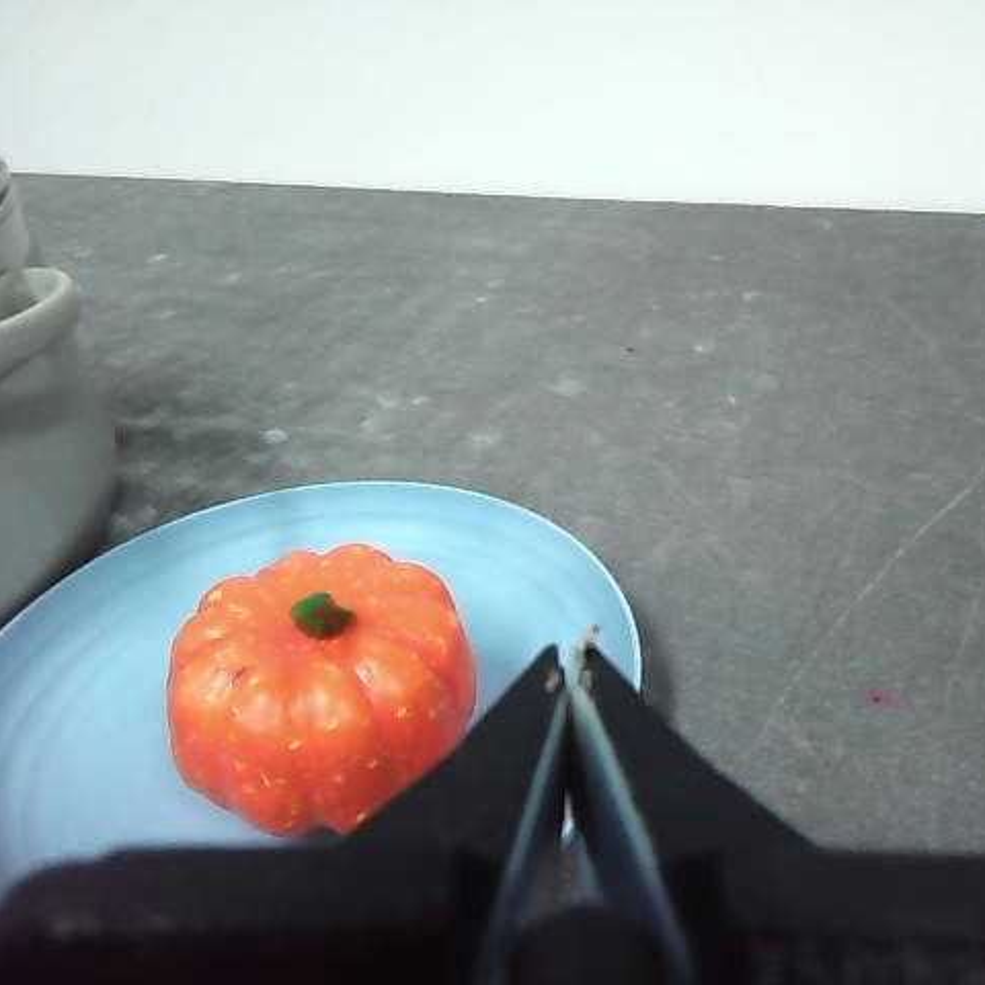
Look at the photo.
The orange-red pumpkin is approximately 7.6 cm in width.
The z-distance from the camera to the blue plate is 27.7 cm.
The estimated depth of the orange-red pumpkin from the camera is 22.4 cm.
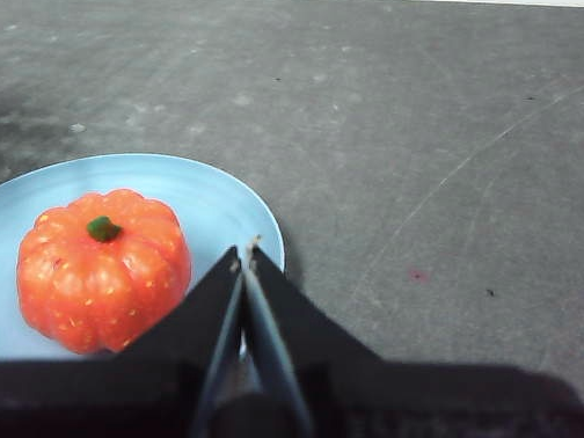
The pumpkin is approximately 7.7 cm in width.
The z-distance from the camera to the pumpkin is 22.4 cm.
